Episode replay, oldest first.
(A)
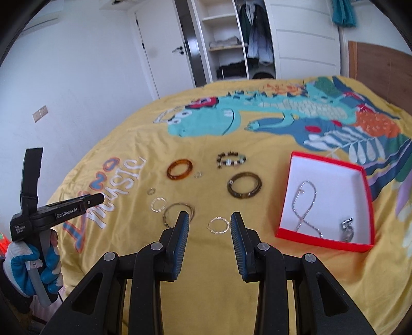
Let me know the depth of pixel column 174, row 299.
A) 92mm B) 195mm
B) 195mm
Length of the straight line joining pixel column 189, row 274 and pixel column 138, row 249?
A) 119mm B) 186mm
A) 119mm
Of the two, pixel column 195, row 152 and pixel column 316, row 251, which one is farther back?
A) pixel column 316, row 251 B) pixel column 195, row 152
B) pixel column 195, row 152
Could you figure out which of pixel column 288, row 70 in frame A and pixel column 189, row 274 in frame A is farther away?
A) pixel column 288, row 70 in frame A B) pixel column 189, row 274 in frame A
A) pixel column 288, row 70 in frame A
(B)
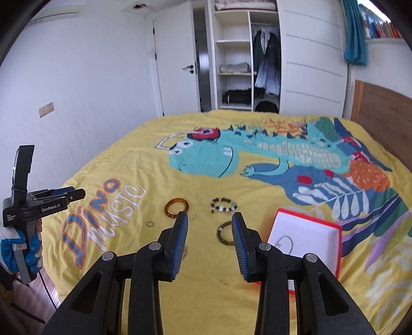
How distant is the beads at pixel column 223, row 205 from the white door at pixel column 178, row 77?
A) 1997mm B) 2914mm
A) 1997mm
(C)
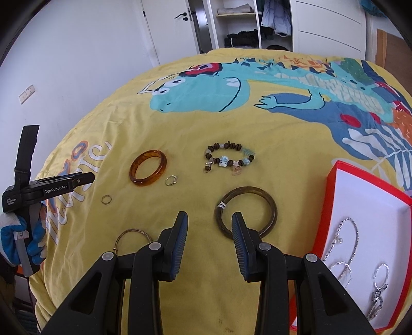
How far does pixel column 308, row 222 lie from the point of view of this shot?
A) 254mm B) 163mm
B) 163mm
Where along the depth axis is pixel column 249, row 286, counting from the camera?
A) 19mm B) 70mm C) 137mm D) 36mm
C) 137mm
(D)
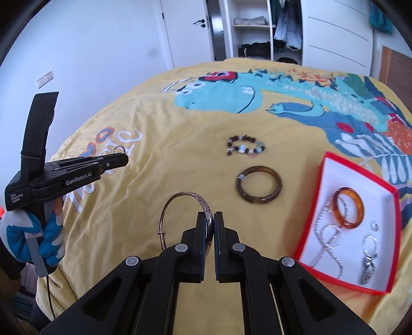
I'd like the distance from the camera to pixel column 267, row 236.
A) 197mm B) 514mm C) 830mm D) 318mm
A) 197mm
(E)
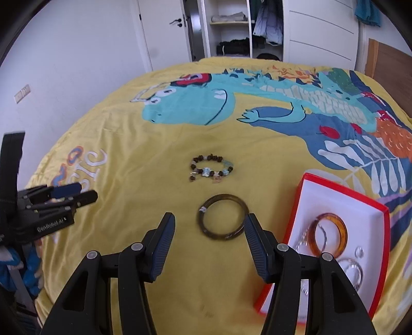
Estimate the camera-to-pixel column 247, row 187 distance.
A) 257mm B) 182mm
A) 257mm
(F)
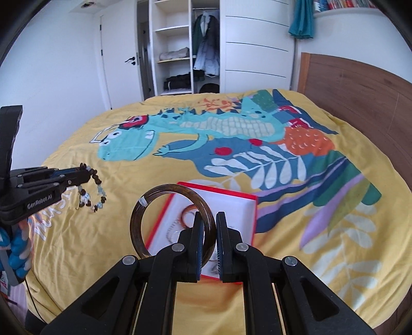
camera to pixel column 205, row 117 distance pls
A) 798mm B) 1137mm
A) 798mm
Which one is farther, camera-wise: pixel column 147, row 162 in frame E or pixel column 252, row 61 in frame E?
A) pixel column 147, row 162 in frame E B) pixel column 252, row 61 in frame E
B) pixel column 252, row 61 in frame E
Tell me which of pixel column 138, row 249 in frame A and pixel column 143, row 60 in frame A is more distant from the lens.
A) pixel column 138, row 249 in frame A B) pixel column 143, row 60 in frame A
B) pixel column 143, row 60 in frame A
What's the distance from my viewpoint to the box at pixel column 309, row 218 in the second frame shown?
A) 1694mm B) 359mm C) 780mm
B) 359mm
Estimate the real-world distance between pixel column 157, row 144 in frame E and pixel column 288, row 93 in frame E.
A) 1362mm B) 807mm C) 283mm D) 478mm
D) 478mm
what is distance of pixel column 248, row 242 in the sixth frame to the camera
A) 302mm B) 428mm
A) 302mm
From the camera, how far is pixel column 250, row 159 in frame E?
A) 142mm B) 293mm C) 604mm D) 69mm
B) 293mm
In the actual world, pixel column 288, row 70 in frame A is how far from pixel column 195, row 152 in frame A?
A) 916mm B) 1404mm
B) 1404mm
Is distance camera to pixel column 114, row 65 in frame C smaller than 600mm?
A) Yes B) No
B) No
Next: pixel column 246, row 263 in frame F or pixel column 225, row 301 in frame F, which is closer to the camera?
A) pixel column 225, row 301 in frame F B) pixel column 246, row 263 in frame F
B) pixel column 246, row 263 in frame F
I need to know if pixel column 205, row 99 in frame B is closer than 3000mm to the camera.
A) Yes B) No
A) Yes
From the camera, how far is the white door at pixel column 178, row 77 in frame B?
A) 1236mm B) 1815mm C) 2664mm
B) 1815mm
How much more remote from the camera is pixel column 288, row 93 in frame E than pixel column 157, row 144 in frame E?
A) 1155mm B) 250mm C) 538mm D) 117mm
D) 117mm
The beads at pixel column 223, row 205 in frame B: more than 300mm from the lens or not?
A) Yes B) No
A) Yes
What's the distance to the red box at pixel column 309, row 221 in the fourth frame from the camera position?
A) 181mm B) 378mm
A) 181mm
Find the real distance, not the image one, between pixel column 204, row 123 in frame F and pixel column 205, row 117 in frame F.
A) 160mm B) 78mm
B) 78mm
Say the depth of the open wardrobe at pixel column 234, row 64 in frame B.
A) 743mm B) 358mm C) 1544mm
C) 1544mm
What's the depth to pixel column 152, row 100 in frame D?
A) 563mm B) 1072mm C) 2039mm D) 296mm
A) 563mm
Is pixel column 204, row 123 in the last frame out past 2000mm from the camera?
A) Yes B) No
B) No
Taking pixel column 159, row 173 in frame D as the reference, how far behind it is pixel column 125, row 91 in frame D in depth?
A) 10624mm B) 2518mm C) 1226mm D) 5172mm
C) 1226mm
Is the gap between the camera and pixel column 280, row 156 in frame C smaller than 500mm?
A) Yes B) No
A) Yes
